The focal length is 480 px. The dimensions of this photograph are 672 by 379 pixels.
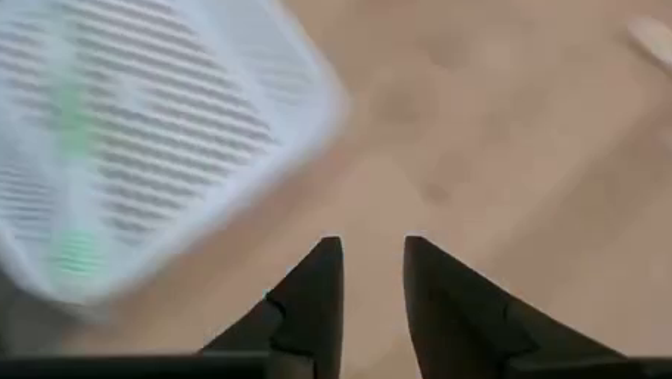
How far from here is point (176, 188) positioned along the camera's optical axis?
10.71 inches

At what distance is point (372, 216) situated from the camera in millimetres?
293

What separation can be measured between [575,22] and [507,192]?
137 mm

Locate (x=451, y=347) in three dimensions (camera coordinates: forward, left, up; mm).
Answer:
(76, -18, -25)

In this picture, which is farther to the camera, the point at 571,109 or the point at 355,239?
the point at 571,109

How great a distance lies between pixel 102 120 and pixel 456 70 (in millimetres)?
222

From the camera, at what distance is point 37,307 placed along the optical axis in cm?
25.3

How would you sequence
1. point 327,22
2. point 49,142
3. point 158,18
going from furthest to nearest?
point 327,22, point 158,18, point 49,142

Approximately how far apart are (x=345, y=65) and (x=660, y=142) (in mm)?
229

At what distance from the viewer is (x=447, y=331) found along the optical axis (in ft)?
0.255

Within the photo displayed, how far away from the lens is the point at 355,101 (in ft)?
0.986

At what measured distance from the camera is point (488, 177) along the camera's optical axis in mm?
310

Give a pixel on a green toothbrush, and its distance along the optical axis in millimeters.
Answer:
[71, 121], 265 millimeters

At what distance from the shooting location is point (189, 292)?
269mm

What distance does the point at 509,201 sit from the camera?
31.0 centimetres

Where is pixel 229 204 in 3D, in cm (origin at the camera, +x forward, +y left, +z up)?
(27.8, 6.3, -0.8)

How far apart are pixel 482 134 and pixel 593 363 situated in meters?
0.285
